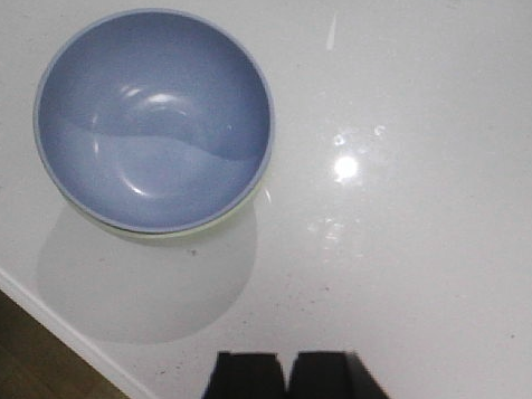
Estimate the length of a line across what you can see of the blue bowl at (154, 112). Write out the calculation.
Physical span ≈ 13.4 cm
Edge pixels: (35, 121), (272, 121)
Apparent span = 272 - 35 = 237 px
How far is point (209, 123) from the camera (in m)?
0.371
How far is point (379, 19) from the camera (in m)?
0.450
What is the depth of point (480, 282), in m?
0.360
